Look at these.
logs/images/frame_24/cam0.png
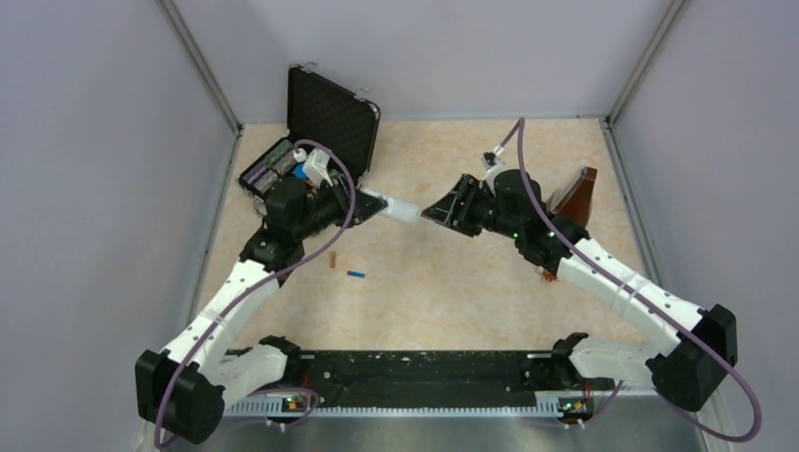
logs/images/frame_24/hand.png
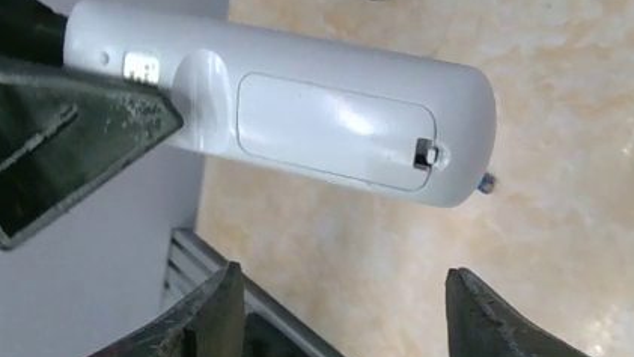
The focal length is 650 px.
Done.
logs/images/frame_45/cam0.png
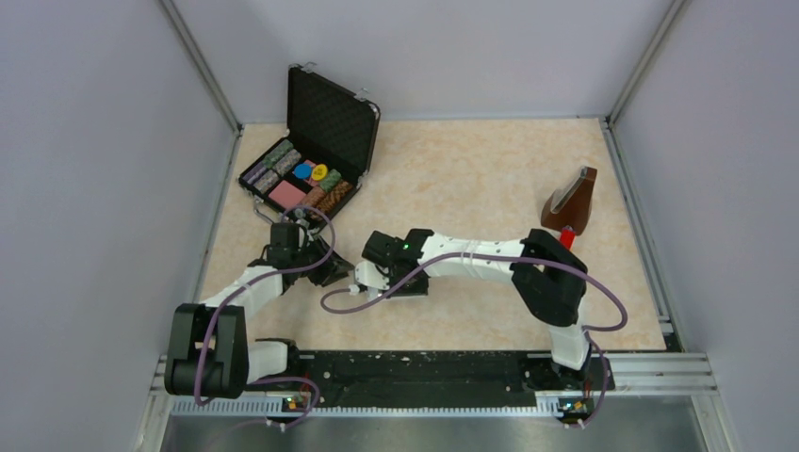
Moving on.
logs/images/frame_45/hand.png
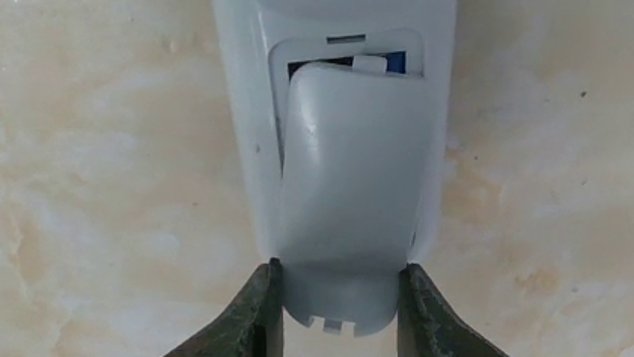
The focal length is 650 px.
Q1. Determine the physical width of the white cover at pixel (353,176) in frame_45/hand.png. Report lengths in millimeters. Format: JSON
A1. {"value_mm": 27}

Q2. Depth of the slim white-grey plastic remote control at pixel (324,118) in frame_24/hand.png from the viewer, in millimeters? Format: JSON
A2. {"value_mm": 191}

